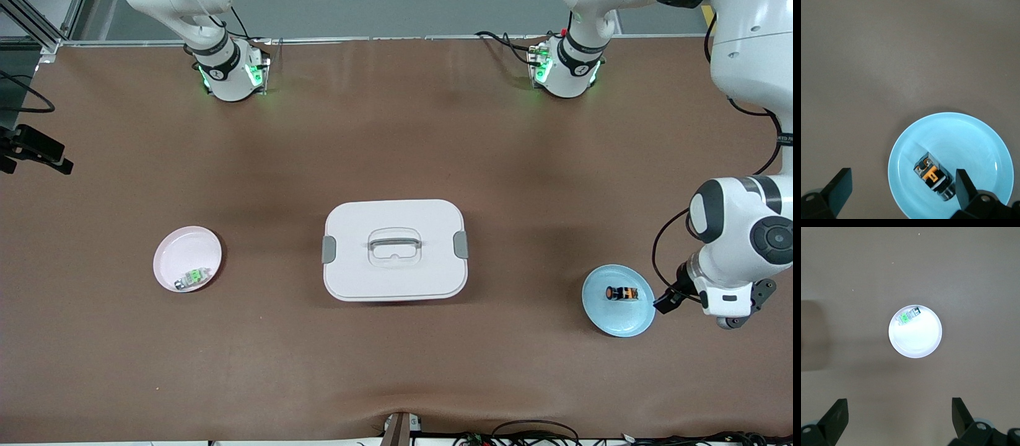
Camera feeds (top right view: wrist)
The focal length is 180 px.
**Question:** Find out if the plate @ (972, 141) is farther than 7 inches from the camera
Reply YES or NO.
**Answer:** YES

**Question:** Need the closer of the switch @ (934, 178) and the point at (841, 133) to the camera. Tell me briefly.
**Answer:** It looks like the switch @ (934, 178) is nearer.

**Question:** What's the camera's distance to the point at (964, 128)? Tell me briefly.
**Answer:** 10.8 inches from the camera.

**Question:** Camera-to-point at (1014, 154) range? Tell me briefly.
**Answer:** Its depth is about 10.6 inches.

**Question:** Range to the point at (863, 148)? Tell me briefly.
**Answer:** Approximately 11.8 inches.

